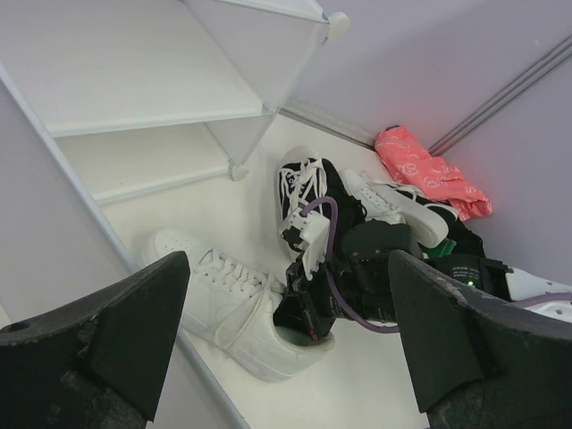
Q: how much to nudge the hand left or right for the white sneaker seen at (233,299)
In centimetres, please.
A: Left 6.9 centimetres.
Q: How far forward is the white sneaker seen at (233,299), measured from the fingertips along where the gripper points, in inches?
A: Approximately 4.5 inches.
